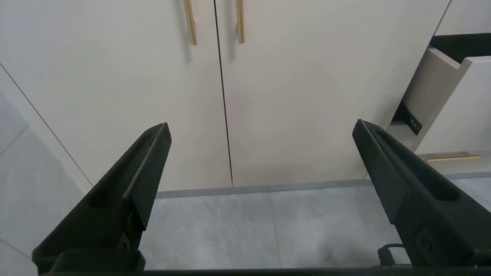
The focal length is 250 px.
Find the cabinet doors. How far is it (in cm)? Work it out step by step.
Pixel: (153, 91)
Endpoints: (25, 95), (222, 95)
Span in pixels = 222 - 25 = 197 px
Physical span ≈ 37.6 cm
Distance from the camera = focal length · physical span / span in pixels = 250 · 37.6 / 197 = 47.7 cm
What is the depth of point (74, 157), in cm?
59.5
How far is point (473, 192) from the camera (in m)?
0.899
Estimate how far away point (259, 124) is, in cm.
57.2
